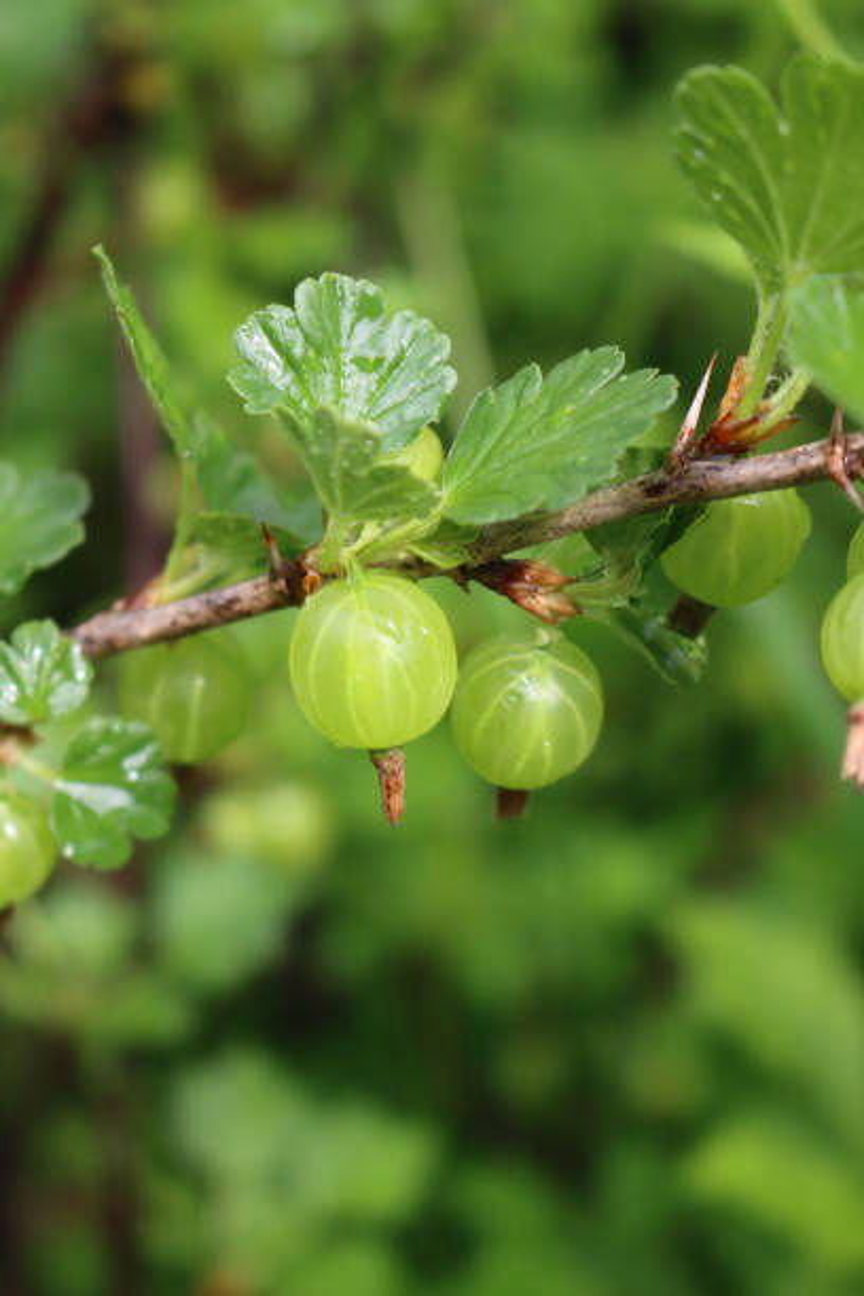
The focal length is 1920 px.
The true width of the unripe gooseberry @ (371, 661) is 1.3 centimetres.
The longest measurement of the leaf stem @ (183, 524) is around 1.1 centimetres.
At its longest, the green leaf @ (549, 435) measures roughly 1.9 centimetres.
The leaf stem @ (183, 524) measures 0.1 centimetres across.
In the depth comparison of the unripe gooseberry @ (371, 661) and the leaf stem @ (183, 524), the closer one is the unripe gooseberry.
